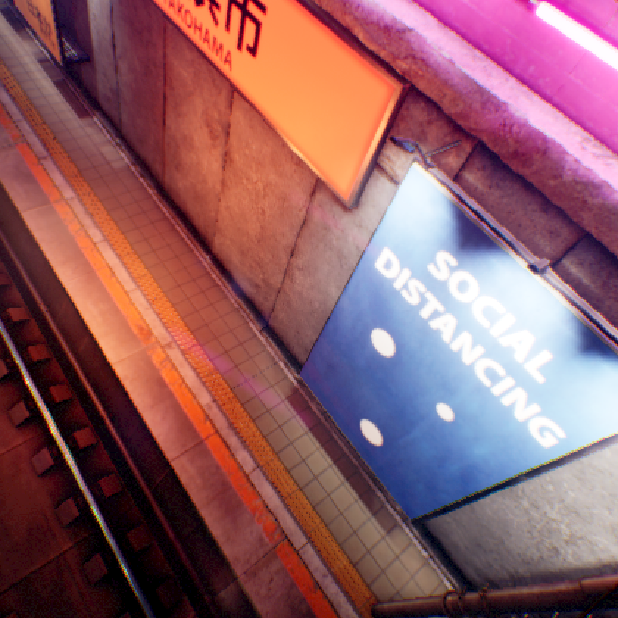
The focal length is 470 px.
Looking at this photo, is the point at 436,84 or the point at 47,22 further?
the point at 47,22

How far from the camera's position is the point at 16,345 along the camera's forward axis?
29.7ft

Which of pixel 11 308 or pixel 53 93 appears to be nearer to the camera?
pixel 11 308

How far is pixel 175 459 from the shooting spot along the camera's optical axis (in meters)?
7.68

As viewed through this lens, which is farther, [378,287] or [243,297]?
[243,297]

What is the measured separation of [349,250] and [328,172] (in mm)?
1100

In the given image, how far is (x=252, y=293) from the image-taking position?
917 cm

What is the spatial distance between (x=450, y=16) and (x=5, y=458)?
927 cm

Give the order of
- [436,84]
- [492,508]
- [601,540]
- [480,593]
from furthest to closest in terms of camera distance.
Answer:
[492,508], [601,540], [480,593], [436,84]

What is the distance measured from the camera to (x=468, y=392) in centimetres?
474

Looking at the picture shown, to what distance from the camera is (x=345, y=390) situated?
6.62 meters

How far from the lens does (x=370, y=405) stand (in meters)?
6.27

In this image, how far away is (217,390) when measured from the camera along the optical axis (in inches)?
333

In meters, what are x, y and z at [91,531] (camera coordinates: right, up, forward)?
(-3.63, -3.71, 7.90)

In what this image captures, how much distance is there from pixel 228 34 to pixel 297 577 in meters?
7.79

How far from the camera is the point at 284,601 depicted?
702 centimetres

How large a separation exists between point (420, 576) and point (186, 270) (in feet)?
22.8

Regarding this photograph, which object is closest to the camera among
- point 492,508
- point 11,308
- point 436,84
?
point 436,84

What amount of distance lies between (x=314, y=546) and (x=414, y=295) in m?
4.84

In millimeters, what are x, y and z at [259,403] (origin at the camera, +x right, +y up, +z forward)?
(-901, -1701, 8531)

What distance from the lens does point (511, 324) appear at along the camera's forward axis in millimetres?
4001

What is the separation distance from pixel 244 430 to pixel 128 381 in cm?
219

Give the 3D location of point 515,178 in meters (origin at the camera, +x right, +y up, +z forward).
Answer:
(1.78, 1.13, 4.08)
